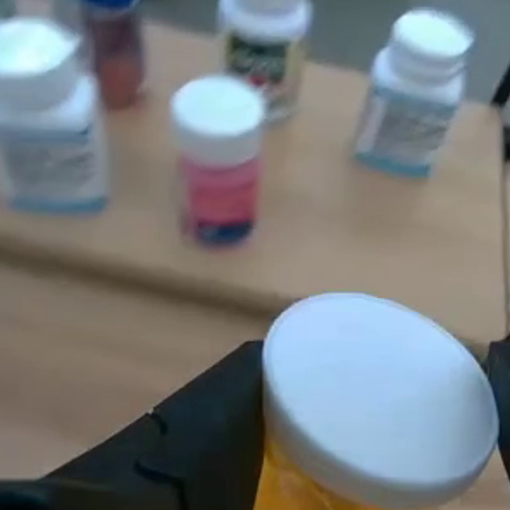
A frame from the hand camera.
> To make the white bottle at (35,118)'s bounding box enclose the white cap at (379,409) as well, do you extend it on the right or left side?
Right.
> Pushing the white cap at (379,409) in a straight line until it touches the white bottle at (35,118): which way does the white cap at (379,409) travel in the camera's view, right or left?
Left.
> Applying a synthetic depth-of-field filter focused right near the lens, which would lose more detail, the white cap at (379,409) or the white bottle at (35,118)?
The white bottle.
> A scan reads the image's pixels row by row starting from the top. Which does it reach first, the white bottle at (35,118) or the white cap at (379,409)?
The white bottle.
